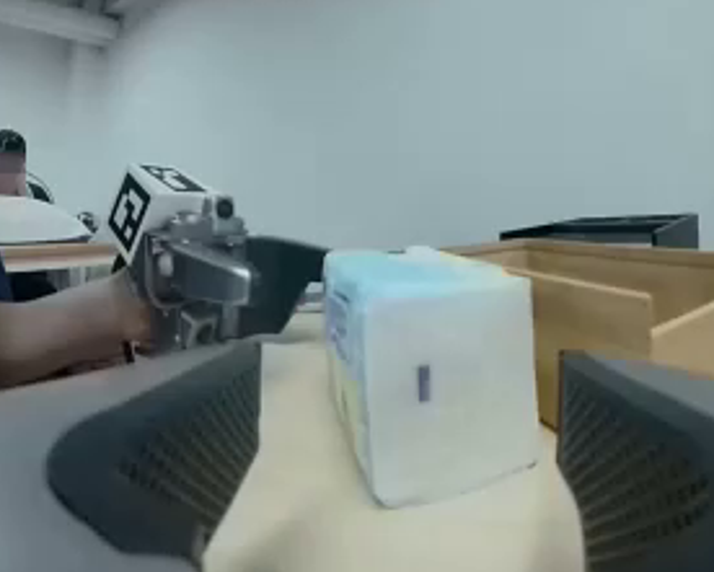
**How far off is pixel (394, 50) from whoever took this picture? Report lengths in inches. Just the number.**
46.4

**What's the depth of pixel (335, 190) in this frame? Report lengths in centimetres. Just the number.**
144.1

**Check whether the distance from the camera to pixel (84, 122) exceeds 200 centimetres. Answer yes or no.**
Yes

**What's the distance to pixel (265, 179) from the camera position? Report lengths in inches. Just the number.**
64.4

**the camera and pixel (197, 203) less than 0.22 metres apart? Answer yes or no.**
No

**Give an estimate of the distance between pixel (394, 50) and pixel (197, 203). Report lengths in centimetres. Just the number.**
115.6

